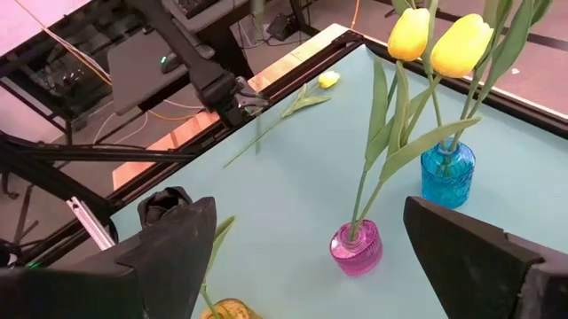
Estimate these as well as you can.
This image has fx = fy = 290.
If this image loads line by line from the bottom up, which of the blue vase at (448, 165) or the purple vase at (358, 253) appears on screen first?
the purple vase
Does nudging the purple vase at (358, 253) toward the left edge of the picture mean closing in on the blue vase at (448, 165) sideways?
no
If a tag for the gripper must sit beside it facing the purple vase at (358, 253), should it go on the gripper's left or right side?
right
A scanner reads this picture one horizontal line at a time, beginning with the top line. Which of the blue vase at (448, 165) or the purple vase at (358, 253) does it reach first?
the blue vase
